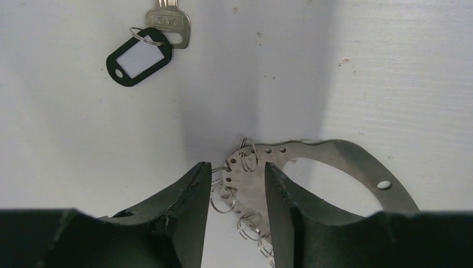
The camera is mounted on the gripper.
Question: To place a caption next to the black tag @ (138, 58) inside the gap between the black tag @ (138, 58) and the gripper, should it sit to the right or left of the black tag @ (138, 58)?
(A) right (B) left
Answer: A

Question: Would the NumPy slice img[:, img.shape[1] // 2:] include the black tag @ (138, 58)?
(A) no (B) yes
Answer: A

